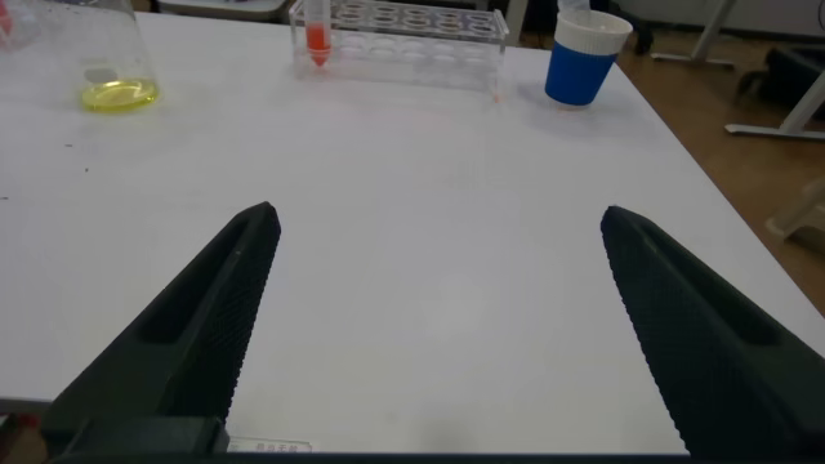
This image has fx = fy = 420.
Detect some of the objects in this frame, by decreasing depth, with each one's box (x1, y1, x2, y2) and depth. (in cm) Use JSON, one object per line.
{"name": "white chair", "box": [766, 178, 825, 253], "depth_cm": 141.1}
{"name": "clear test tube rack", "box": [290, 0, 509, 101], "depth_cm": 50.6}
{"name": "tube with red liquid", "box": [304, 0, 331, 67], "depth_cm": 45.1}
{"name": "blue paper cup", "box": [545, 10, 633, 106], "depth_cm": 42.9}

